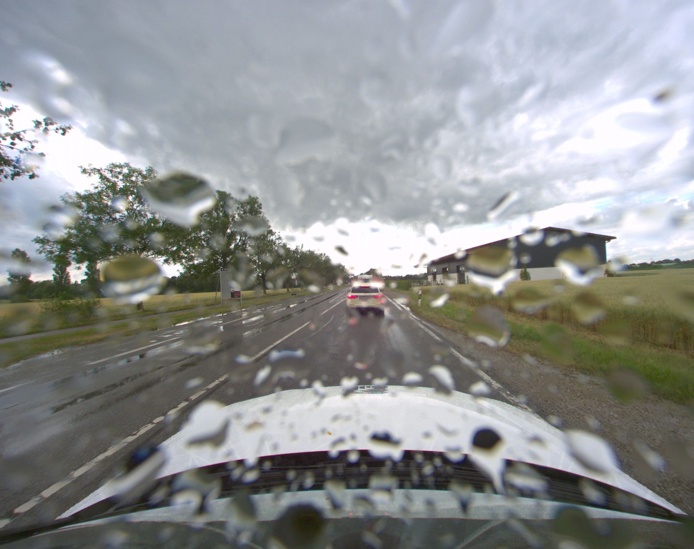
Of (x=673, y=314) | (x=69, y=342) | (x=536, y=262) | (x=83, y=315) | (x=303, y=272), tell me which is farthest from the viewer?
(x=303, y=272)

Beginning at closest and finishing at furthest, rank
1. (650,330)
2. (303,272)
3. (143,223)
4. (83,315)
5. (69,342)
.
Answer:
(650,330)
(69,342)
(83,315)
(143,223)
(303,272)

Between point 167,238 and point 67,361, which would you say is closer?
point 67,361

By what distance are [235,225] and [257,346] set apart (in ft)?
93.4

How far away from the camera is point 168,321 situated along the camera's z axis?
16.0m

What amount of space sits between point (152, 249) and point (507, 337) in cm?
2360

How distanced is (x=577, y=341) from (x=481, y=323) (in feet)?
9.30

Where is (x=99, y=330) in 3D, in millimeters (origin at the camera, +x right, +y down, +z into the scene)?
(-10767, 2441, 12803)

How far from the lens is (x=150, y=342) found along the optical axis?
909 cm

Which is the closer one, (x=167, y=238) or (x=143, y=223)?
(x=143, y=223)

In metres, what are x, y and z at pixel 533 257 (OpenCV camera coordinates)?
(35.78, -3.11, 51.52)

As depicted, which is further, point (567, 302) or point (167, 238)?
point (167, 238)

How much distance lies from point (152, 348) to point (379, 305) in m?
8.20

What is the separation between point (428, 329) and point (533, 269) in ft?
178

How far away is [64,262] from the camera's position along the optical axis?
1757 cm

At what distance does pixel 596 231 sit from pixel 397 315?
58.6 metres

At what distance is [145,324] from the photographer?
47.8 ft

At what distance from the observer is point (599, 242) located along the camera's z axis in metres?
50.6

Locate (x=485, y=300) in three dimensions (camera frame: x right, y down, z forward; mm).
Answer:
(8605, 1615, 16832)

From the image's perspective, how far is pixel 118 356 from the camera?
6.96 metres

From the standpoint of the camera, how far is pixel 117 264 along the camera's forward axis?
2446 centimetres

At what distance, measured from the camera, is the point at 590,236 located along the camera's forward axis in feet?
166

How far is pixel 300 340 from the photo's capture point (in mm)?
7476
